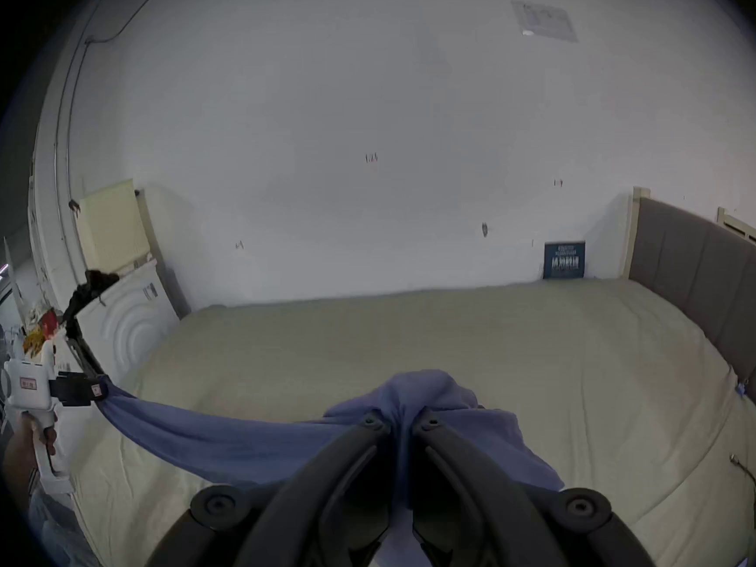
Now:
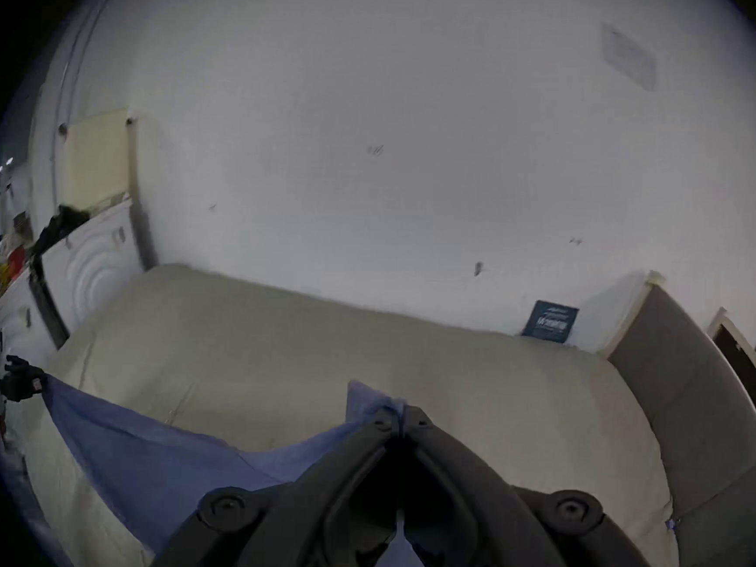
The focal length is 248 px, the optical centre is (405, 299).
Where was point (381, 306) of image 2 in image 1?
[410, 288]
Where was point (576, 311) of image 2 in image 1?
[582, 244]
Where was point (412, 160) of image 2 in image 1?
[402, 155]
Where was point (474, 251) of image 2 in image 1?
[476, 214]
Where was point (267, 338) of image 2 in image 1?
[315, 333]
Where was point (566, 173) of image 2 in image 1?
[528, 128]
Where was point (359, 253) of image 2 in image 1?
[379, 245]
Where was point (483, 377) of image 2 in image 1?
[517, 314]
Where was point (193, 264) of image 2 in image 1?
[226, 303]
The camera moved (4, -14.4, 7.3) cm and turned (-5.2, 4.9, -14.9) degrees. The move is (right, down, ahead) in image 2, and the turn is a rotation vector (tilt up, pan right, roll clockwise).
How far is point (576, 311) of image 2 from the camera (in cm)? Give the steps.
In image 1: (582, 244)
Lens distortion: too large to triangulate
Depth by eye ≈ 71.1 cm
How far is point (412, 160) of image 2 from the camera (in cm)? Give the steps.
In image 1: (402, 155)
Lens distortion: too large to triangulate
Depth by eye ≈ 57.1 cm
